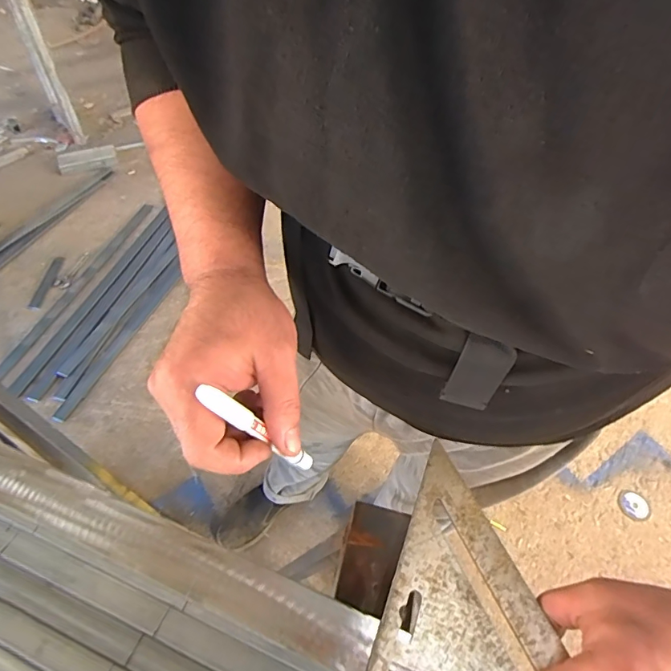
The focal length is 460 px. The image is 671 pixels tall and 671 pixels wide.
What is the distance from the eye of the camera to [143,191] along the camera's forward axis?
1.896 meters

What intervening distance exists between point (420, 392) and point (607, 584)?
0.558ft

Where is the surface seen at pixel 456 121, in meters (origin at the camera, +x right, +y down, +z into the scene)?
(0.053, -0.094, 0.201)

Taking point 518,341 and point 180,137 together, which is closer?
point 518,341

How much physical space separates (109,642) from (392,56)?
0.375 meters

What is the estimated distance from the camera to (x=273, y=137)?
0.231m

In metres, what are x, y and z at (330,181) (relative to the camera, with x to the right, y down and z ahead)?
(-0.003, -0.076, 0.225)

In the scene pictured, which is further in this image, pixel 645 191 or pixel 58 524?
pixel 58 524

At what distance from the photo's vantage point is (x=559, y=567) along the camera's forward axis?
110.7cm

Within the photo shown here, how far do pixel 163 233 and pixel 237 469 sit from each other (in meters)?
1.671

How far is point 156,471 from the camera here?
1234 mm

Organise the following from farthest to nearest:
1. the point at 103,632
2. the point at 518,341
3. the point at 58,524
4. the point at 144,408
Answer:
the point at 144,408
the point at 58,524
the point at 103,632
the point at 518,341

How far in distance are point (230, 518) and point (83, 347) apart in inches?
28.81

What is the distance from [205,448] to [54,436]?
602 mm

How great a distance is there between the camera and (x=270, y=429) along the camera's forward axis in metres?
0.293

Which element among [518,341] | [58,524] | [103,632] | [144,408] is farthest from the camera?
[144,408]

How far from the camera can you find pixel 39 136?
6.914 ft

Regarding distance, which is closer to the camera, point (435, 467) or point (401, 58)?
point (401, 58)

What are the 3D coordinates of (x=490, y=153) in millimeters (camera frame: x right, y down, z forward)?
(68, -80, 202)

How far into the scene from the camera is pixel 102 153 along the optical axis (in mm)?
2038

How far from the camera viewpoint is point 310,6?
17.6cm

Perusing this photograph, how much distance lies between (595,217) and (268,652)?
0.321m

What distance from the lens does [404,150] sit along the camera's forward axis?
201mm
